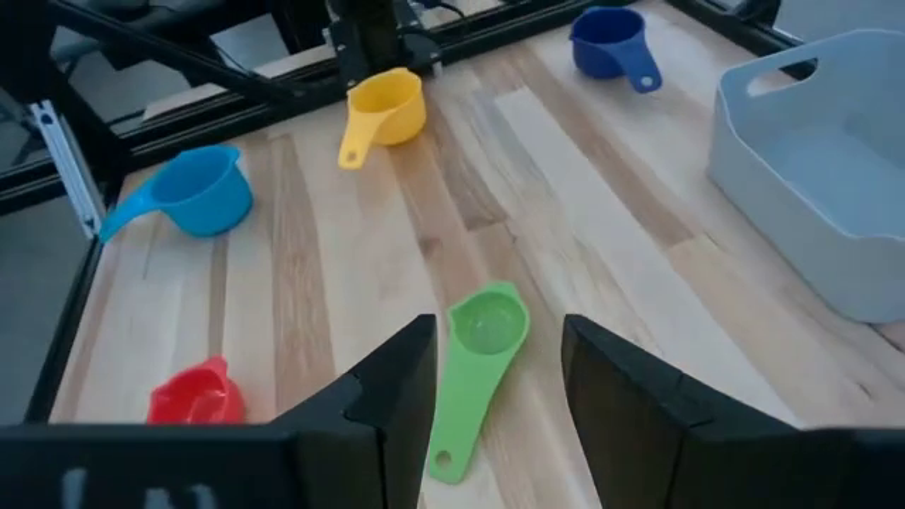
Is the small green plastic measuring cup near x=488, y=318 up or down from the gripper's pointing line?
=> down
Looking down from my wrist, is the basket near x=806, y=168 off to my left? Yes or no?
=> no
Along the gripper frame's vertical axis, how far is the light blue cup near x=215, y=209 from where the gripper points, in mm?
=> down: 56
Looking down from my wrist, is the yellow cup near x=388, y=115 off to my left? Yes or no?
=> yes
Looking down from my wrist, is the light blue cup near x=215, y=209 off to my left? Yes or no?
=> yes
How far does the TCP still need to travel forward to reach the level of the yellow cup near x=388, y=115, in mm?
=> 383
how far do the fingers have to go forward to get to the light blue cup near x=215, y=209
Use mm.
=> 333
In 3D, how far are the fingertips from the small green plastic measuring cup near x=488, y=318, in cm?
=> 21.7
